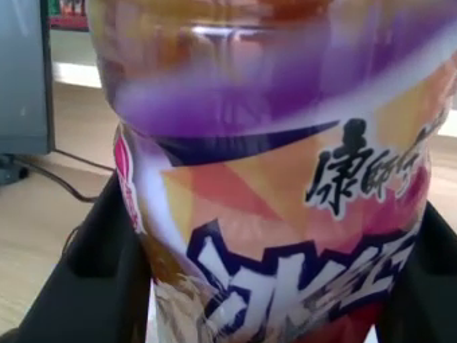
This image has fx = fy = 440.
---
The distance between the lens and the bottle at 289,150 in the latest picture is 6.1 centimeters.
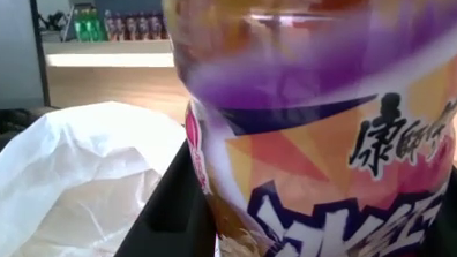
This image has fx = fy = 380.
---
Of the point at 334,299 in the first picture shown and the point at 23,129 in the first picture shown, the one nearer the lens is the point at 334,299 in the first picture shown.
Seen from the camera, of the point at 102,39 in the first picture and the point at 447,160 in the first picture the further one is the point at 447,160 in the first picture.
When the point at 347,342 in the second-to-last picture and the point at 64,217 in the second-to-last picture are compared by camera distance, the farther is the point at 64,217 in the second-to-last picture.
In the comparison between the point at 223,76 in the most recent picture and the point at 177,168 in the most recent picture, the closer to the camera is the point at 223,76 in the most recent picture.
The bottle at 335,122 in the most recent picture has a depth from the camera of 5.9 centimeters.
